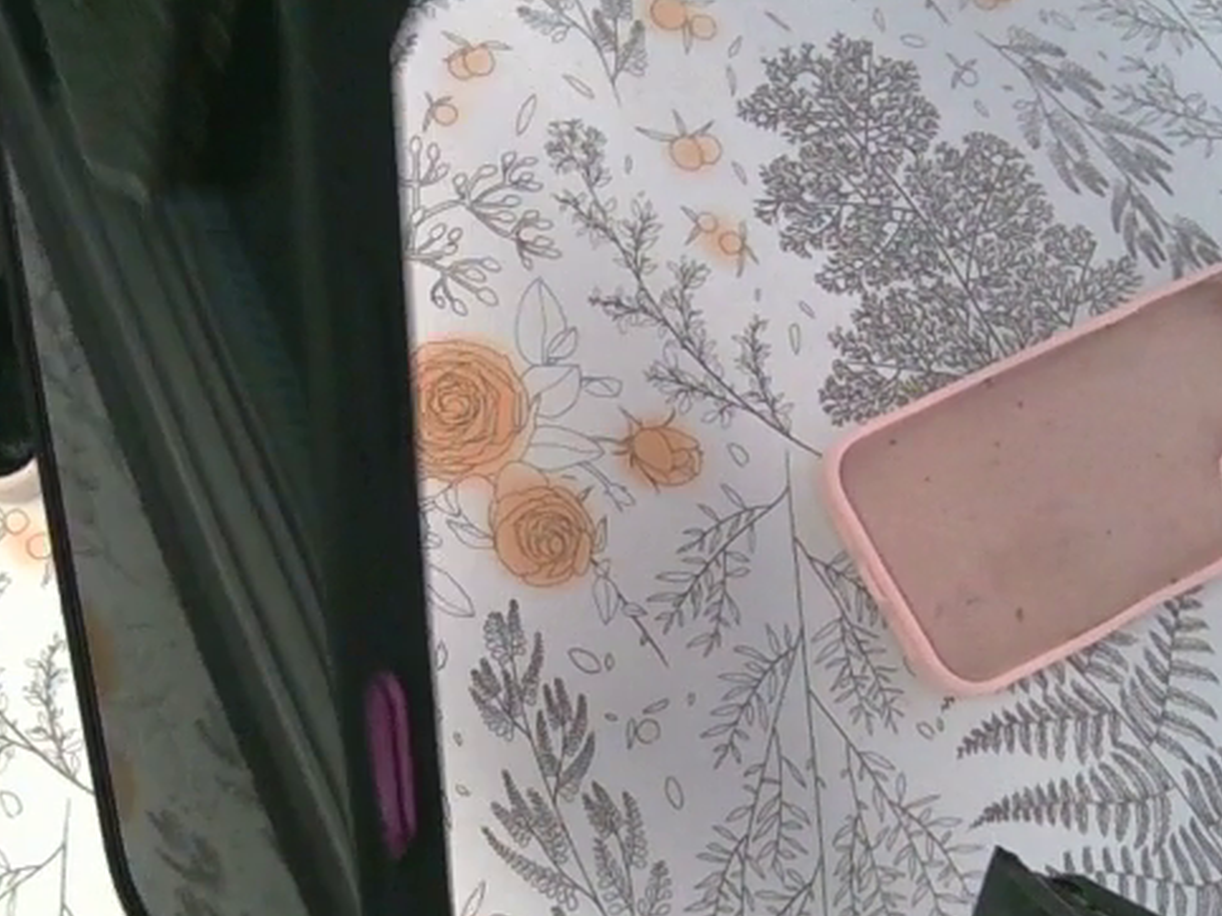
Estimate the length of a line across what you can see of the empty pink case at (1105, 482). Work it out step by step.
Real size ~ 7.7 cm
Endpoints: (1037, 345), (1165, 601)
Apparent size = sqrt((1165 - 1037)**2 + (601 - 345)**2) = 286 px
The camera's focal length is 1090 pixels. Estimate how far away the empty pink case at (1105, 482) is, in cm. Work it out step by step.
Distance from the camera = focal length * real size / apparent size = 1090 * 7.7 / 286 = 29.3 cm
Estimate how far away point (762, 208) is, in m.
0.310
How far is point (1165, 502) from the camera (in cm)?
29.5
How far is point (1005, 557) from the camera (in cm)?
28.7
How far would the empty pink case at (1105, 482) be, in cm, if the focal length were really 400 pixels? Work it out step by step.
Distance from the camera = focal length * real size / apparent size = 400 * 7.7 / 286 = 10.8 cm
